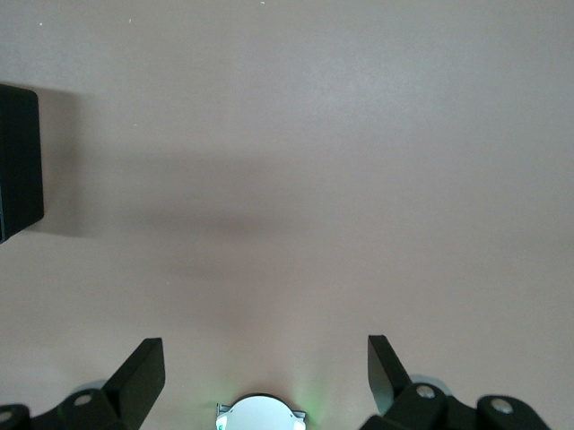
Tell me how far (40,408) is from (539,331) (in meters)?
1.039

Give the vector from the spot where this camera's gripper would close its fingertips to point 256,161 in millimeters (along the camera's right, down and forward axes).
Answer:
(-44, -153, 425)

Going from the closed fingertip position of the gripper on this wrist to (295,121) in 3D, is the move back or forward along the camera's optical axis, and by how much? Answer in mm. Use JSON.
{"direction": "forward", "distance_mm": 405}

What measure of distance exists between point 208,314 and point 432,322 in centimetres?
43.2

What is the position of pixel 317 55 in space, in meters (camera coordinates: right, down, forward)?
(0.043, -0.252, 0.542)

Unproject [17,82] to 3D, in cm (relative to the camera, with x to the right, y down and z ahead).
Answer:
(-44.3, -21.8, 56.0)

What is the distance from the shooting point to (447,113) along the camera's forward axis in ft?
1.839

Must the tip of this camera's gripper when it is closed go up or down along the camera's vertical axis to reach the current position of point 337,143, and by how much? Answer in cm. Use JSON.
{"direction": "up", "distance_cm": 18.1}

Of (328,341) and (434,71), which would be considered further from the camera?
(328,341)

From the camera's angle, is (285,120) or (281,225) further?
(281,225)

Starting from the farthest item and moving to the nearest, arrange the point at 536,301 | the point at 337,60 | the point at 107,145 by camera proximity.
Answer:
the point at 536,301 → the point at 107,145 → the point at 337,60

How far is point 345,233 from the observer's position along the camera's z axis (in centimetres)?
61.9

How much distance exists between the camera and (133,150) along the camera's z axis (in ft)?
1.930

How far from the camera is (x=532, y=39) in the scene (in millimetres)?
528

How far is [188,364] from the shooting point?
0.702m

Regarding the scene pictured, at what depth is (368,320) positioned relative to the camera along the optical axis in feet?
2.181

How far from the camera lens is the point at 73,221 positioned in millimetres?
625

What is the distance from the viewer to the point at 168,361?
0.702 m

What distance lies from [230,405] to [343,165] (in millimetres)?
553

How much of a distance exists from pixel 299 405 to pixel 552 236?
58.6 cm

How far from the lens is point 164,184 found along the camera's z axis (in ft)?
1.977

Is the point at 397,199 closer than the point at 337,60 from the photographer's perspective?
No

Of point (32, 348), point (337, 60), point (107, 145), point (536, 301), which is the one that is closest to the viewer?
point (337, 60)

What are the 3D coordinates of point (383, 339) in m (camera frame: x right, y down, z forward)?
(0.037, 0.049, 0.136)

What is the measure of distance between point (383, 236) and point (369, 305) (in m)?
0.141

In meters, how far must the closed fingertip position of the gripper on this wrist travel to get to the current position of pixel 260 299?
0.506

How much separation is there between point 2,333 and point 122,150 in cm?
46.7
